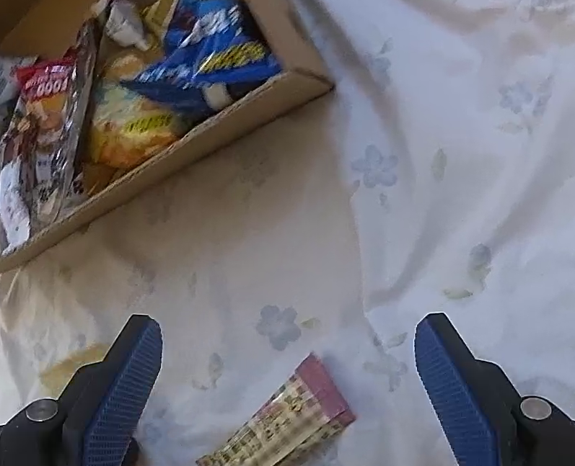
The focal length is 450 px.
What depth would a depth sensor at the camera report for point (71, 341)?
Looking through the camera, point (71, 341) is about 27.6cm away.
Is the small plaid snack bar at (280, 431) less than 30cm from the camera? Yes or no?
Yes
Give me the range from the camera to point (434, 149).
The camera is separated from point (434, 149) by 18.7cm.
